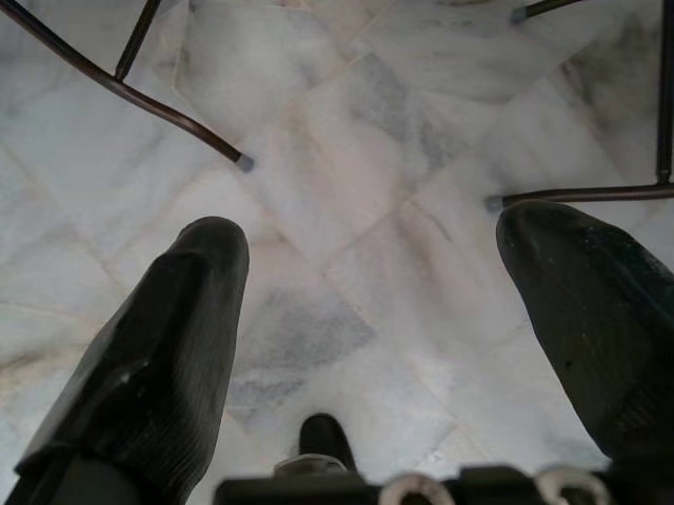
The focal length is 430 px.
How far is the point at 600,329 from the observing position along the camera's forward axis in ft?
0.22

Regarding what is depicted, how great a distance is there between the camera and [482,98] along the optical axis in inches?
32.69

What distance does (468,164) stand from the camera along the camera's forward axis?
2.543 feet

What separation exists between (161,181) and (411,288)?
0.47m

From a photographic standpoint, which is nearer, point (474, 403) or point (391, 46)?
point (474, 403)

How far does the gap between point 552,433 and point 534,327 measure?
67.2 centimetres

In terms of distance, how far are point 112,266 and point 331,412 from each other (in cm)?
42.6

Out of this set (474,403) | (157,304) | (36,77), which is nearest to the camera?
(157,304)

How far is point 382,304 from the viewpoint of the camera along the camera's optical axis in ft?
2.27

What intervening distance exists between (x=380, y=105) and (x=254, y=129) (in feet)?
0.78

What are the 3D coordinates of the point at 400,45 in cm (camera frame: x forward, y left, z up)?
(84.8, -12.8, 40.0)

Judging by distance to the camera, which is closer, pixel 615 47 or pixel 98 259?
pixel 98 259

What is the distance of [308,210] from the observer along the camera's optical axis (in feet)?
2.40

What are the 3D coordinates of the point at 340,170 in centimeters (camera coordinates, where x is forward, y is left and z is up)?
(75.3, -0.8, 13.4)

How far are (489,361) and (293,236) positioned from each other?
0.37m

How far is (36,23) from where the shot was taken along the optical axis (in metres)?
0.52

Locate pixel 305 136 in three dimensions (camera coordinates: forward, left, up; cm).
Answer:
(77.3, 5.5, 20.0)

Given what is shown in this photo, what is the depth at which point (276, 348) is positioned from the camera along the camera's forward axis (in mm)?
664

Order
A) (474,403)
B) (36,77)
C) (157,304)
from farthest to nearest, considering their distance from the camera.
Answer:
(36,77) > (474,403) > (157,304)

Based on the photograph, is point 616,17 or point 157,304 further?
point 616,17

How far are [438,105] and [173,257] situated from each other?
0.82m

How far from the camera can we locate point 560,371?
0.268ft

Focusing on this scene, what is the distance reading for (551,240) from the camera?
0.08 metres
